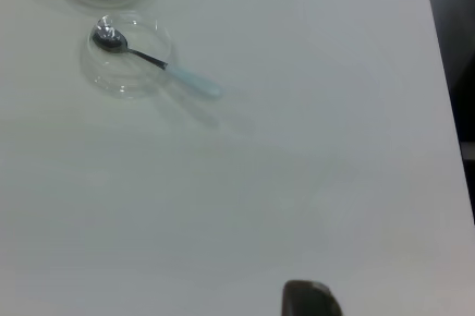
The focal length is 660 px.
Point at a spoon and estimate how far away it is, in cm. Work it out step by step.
Location: (107, 37)
Edges: (93, 31), (221, 95)
Span in pixels = √((221 - 93)² + (95 - 31)²) = 143 px
Real span ≈ 12.9 cm
Depth = focal length · real span / span in pixels = 660 · 12.9 / 143 = 59.5 cm
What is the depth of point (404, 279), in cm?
49.6
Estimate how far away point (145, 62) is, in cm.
58.7
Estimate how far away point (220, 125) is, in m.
0.56
